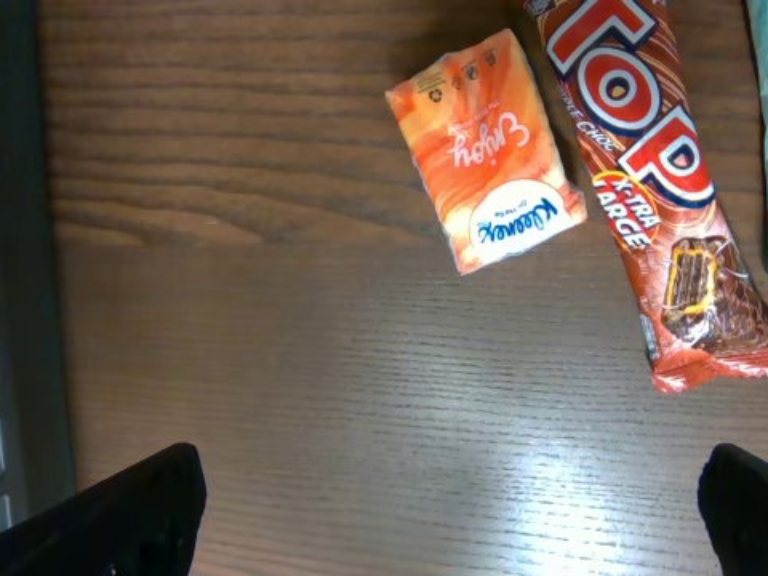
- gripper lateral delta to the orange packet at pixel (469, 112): 0.007m to the right
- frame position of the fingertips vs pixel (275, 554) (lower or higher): higher
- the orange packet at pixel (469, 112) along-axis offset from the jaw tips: 0.121m
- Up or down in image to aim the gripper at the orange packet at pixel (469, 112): up
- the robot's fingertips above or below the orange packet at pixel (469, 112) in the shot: below
